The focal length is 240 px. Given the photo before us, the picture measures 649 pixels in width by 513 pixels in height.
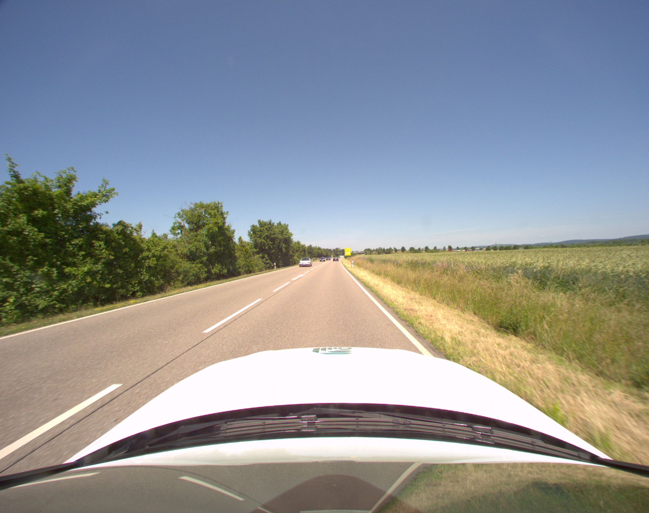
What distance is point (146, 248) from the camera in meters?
11.8

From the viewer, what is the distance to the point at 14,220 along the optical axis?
7.46 meters

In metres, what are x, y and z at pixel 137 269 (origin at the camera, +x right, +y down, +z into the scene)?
(-8.92, 0.66, 11.28)

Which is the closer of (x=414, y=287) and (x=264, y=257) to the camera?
(x=414, y=287)

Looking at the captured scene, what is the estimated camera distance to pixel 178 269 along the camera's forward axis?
580 inches

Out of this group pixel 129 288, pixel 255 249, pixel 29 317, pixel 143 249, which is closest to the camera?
pixel 29 317

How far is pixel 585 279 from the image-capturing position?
21.9 ft

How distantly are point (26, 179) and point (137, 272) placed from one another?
15.8 feet

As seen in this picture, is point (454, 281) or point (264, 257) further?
point (264, 257)

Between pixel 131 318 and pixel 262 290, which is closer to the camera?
pixel 131 318

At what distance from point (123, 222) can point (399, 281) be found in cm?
1380

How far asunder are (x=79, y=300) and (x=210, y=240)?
10.4m

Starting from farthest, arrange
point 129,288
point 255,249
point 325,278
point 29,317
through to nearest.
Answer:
point 255,249 > point 325,278 > point 129,288 > point 29,317

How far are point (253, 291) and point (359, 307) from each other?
18.9ft

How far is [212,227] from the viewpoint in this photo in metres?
18.0

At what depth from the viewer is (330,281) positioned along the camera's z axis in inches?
587

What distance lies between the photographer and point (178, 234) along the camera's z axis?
18916mm

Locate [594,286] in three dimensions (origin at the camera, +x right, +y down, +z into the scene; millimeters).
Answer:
(6764, 796, 6199)

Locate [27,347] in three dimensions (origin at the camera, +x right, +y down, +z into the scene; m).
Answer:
(-5.32, 1.62, 4.29)

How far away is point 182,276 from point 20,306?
7.35 metres

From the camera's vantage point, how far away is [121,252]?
10.5 meters

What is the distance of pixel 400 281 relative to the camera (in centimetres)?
1406

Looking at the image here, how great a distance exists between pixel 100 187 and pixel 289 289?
8567 mm
